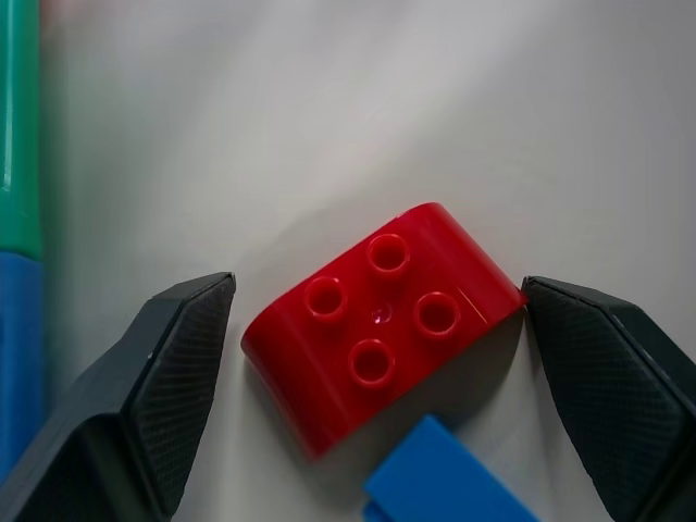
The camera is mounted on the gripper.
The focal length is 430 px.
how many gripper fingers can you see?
two
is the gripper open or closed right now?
it's open, with its fingers spread apart.
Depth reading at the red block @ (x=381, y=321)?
Roughly 89 mm
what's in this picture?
a red toy brick with round studs sits on a pale surface between two black gripper fingers, with a blue piece at the bottom and a green and blue object along the left edge.
